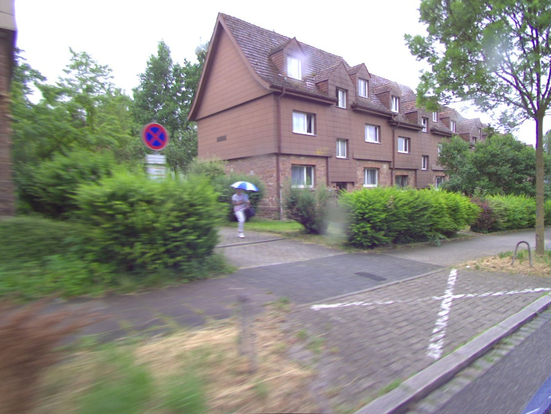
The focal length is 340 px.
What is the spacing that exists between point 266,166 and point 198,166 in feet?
10.7

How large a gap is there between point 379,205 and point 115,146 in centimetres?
965

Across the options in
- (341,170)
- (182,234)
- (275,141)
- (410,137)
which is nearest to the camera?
(182,234)

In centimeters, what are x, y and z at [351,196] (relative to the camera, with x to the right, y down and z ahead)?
(212, -28, 936)

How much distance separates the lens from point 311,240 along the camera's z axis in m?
10.2

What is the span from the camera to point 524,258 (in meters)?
7.92

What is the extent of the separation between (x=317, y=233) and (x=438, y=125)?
20.8m

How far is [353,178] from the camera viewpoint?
20044mm

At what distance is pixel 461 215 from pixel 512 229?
5825 millimetres

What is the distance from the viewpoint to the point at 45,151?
44.0 feet

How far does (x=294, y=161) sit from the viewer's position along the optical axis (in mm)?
17295

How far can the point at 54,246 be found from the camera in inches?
217

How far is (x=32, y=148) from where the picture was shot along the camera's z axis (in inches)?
581

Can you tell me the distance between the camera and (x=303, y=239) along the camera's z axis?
1031 cm

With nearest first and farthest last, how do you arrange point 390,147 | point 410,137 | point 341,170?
1. point 341,170
2. point 390,147
3. point 410,137

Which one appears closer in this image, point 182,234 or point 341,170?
point 182,234

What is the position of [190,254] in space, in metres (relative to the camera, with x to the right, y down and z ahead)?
(-1.49, 0.80, 6.09)

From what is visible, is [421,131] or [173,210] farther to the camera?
[421,131]

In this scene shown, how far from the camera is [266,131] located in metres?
16.7

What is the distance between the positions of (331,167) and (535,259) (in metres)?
11.9

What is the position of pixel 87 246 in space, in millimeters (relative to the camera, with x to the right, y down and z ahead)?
(-3167, 631, 5912)

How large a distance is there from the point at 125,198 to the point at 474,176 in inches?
805

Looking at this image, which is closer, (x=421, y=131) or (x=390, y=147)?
(x=390, y=147)
